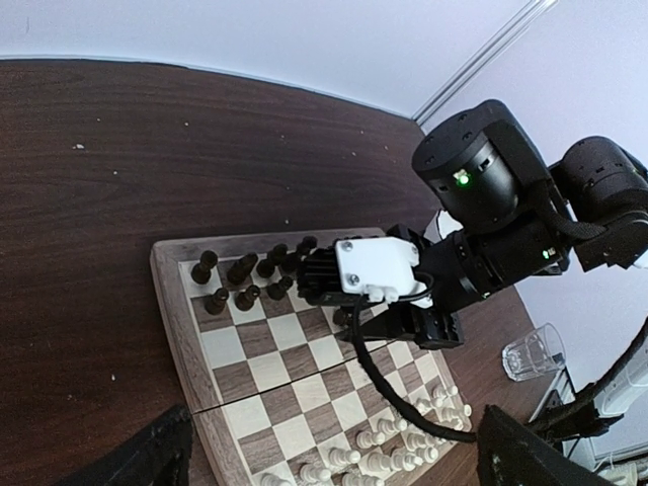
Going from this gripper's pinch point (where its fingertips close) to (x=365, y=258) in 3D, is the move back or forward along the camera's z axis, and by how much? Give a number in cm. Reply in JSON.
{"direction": "forward", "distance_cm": 13.5}

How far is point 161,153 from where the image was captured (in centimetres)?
33.6

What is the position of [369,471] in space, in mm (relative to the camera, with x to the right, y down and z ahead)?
(32, 196, 262)

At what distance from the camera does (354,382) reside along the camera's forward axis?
11.94 inches

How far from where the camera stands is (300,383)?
27.3 cm

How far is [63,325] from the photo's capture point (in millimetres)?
204

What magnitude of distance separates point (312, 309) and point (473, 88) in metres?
0.750

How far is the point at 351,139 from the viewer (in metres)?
0.580

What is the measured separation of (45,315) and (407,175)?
1.963 ft

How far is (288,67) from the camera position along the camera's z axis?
0.560 metres

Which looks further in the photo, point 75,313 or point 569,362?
point 569,362

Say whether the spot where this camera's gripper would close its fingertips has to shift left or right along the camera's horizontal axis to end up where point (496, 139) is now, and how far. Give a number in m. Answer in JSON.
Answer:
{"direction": "right", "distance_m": 0.089}

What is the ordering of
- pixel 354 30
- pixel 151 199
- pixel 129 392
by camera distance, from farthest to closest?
pixel 354 30 → pixel 151 199 → pixel 129 392

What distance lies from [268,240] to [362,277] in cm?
14.3

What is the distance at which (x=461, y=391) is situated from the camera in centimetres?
41.6

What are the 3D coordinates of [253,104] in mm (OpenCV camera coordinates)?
(-119, -222, 470)

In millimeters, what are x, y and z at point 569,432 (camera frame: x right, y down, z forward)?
(411, 313, 437)

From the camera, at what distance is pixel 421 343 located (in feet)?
0.778

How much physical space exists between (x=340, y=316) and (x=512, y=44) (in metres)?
0.793

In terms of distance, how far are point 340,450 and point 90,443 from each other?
7.84 inches

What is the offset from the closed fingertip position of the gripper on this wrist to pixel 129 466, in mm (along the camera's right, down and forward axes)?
(-48, -4, -36)

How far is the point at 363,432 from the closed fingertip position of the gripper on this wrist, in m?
0.211

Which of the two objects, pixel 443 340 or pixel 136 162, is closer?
pixel 443 340

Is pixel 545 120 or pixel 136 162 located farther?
pixel 545 120

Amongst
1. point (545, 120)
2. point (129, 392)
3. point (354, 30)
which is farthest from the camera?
point (545, 120)

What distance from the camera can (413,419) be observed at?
156 millimetres

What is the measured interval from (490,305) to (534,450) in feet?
1.848
